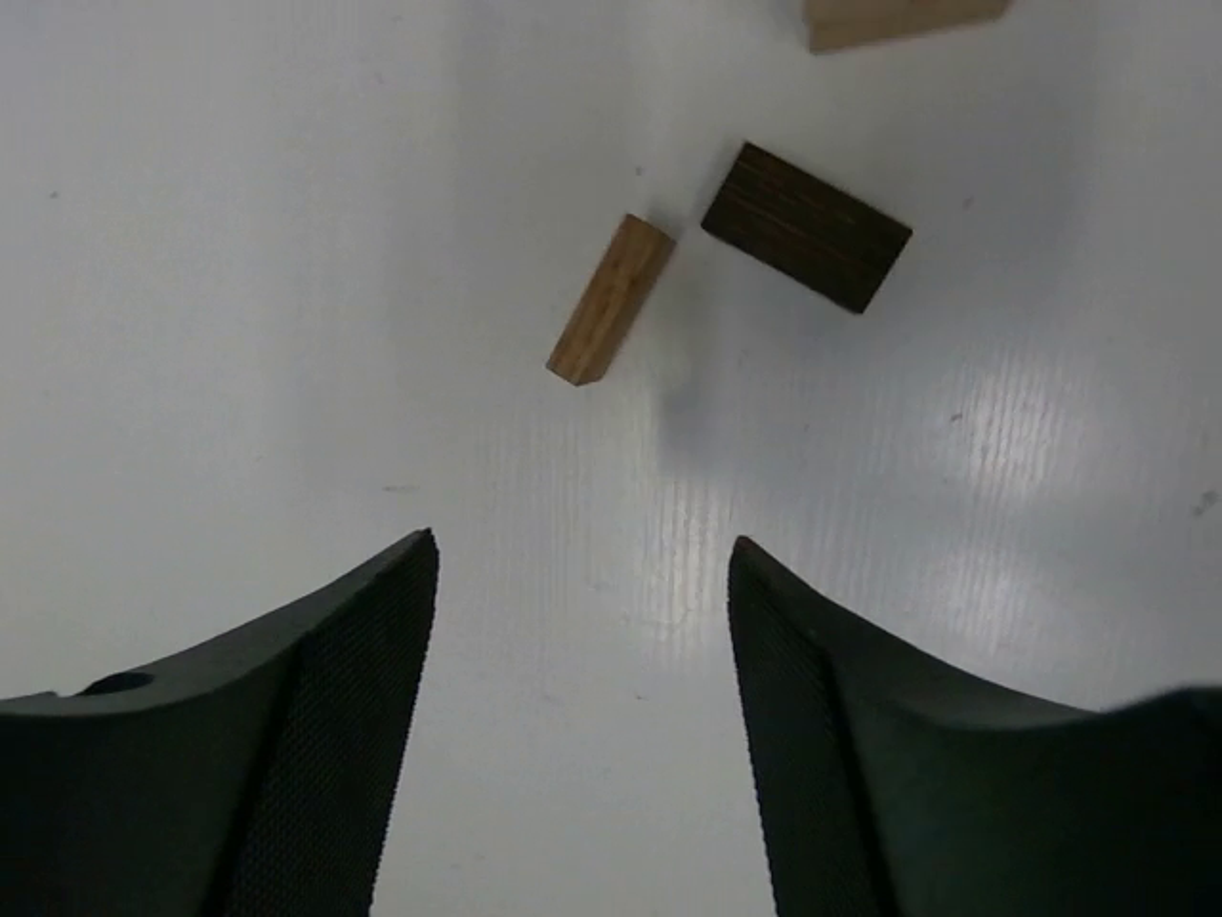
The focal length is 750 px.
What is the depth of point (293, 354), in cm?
31.9
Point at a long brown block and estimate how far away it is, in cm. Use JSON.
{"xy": [638, 253], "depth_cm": 24.9}
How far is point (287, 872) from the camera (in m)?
0.09
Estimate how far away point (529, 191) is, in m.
0.28
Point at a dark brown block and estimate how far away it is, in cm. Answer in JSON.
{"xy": [774, 211], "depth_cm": 23.6}
